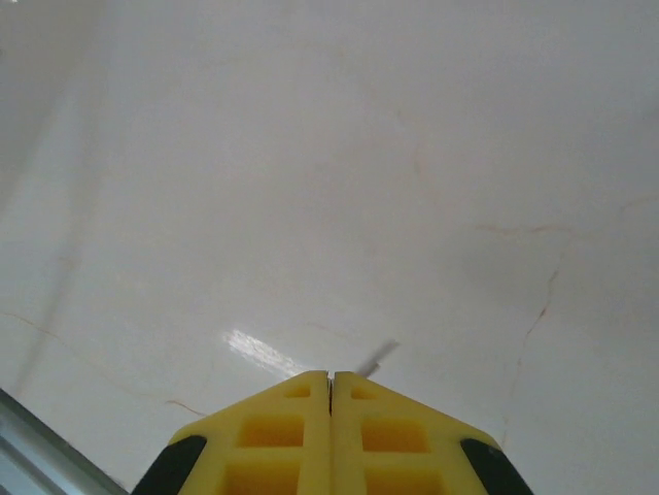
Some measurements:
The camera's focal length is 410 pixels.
- Please tell me the depth of the spot at (494,238) as seen from the camera. Reply in plain English.
- The spot at (494,238) lies at roughly 174 millimetres from the camera.
- Hey, which is nearer the camera, the spot at (210,444) or the spot at (568,415)? Reply in plain English.
- Of the spot at (568,415) and the spot at (210,444), the one nearer the lens is the spot at (210,444).
- For this image, determine the depth of the spot at (614,385). Reply in plain English.
- Seen from the camera, the spot at (614,385) lies at a depth of 158 millimetres.
- What distance separates the spot at (335,448) from the camera? Reply in plain English.
- The spot at (335,448) appears at a camera distance of 62 millimetres.
- How far back from the lens is the spot at (320,24)? Reply in plain English.
- The estimated depth of the spot at (320,24) from the camera is 204 millimetres.
- Give me the depth of the spot at (315,160). Reply in plain English.
- From the lens, the spot at (315,160) is about 203 millimetres away.
